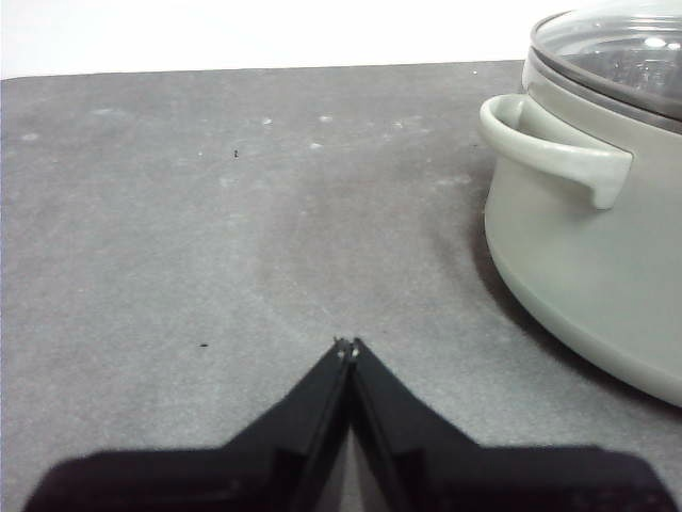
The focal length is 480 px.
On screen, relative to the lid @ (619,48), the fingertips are lower.
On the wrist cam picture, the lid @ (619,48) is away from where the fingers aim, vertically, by 8.8 centimetres up.
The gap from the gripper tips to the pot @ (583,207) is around 13.1 centimetres.
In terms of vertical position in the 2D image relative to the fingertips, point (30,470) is further down.
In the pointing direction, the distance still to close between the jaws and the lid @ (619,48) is 22.1 centimetres.
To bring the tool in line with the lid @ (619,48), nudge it right.
